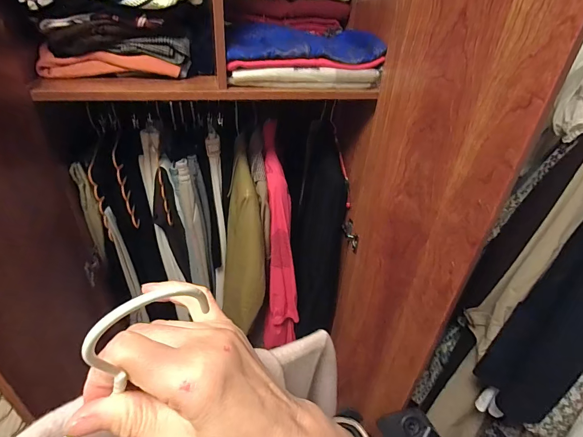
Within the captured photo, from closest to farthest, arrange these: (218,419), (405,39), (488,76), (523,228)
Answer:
(218,419), (488,76), (405,39), (523,228)

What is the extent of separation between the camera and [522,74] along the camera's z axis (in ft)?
1.387

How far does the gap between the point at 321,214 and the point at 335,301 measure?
12.71 inches

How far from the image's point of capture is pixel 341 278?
1.020m

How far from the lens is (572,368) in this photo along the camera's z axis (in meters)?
0.611

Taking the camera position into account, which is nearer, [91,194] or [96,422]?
[96,422]

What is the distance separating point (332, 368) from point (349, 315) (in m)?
0.622

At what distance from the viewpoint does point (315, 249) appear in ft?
3.220

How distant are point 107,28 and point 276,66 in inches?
12.34

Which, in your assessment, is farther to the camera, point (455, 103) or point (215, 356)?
point (455, 103)

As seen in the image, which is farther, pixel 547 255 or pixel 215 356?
pixel 547 255

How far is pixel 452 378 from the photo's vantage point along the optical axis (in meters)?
0.907

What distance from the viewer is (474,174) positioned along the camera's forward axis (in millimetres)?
512

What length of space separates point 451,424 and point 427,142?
79.0 cm

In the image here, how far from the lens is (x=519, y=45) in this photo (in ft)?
1.378

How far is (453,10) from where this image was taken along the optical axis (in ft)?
1.646

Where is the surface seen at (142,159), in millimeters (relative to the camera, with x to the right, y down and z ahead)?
(-378, -149, 836)

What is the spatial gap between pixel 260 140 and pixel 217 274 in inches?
16.89

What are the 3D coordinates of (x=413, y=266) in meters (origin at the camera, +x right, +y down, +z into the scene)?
(0.254, 0.100, 0.683)

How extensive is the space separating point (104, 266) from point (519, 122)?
37.37 inches

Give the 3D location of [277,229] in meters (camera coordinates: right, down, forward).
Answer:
(-0.037, 0.030, 0.894)

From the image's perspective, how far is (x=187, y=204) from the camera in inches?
33.42

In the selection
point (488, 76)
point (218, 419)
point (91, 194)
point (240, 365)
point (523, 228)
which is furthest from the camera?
point (91, 194)
